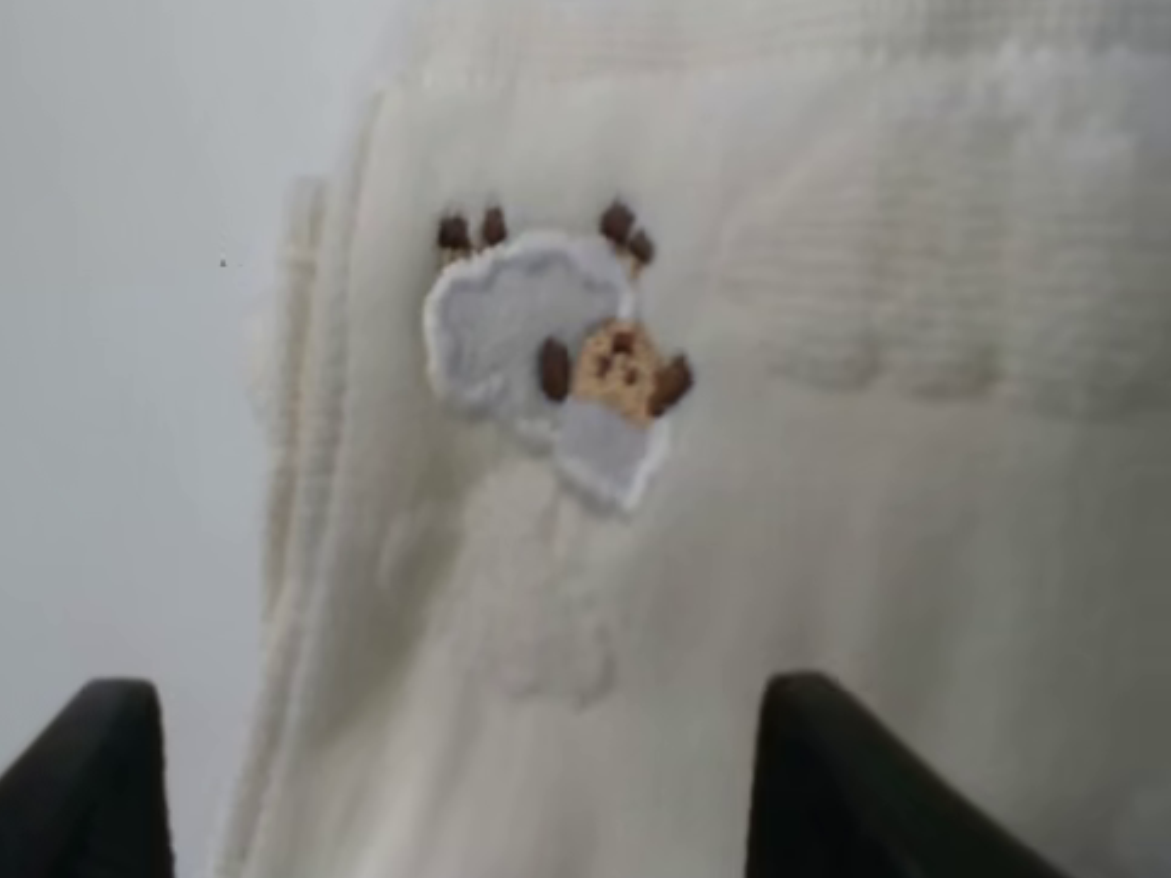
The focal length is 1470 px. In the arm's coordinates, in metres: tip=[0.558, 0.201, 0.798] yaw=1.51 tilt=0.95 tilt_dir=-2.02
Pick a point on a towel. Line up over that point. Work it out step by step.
Towel: at (888, 134)
Where the gripper would land: (697, 646)
Gap right in the picture ≈ 0.018 m
Gap up in the picture ≈ 0.047 m
Picture right, in the arm's axes = (cos(yaw), sin(yaw)) = (cos(1.51), sin(1.51)) = (0.061, 0.998)
Picture up, in the arm's axes = (-sin(yaw), cos(yaw)) = (-0.998, 0.061)
Move = gap right · picture right + gap up · picture up = 0.018 · (0.061, 0.998) + 0.047 · (-0.998, 0.061) = (-0.046, 0.021) m
New position = tip + move = (0.558, 0.201) + (-0.046, 0.021) = (0.512, 0.222) m
Distance to move = √((-0.046)² + 0.021²) = 0.051 m
Lined up to begin with (within 0.02 m)? 0.051 ≥ 0.02, so no
